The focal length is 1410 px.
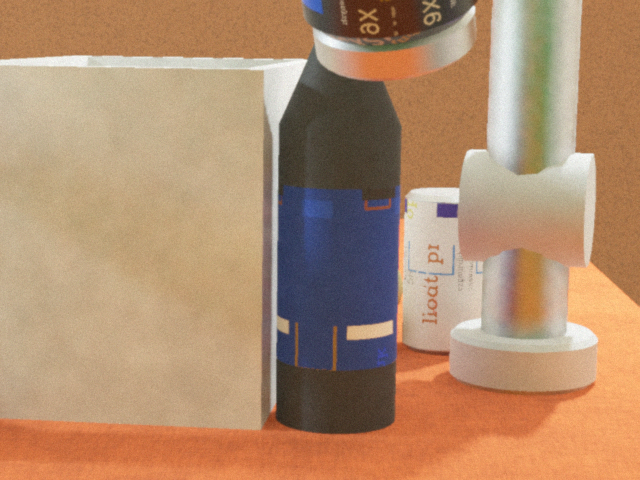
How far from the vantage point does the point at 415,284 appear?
1071 mm

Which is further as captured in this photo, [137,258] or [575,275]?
[575,275]

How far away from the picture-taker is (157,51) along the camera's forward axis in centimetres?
338.8

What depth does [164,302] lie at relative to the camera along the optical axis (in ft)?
2.824

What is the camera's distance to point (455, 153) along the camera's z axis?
3392 mm

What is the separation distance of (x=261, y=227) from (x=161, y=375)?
0.112m

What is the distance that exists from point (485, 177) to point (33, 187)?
0.305m

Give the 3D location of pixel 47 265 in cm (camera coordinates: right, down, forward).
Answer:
(-16.7, 1.6, 86.6)

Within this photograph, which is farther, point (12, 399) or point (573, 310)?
point (573, 310)

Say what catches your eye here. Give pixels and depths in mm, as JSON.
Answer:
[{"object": "can", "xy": [436, 272], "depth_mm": 1060}]

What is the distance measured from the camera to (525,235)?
95.3 centimetres

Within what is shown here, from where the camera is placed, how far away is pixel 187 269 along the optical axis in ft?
2.809

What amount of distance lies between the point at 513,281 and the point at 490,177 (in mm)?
73

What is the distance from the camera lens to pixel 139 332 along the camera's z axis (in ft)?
2.839

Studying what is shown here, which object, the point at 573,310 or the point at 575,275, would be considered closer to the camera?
the point at 573,310

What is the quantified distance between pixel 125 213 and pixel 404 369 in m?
0.272

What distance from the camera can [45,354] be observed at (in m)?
0.874

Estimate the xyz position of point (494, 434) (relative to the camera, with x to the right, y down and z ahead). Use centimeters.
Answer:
(10.7, 11.9, 86.4)
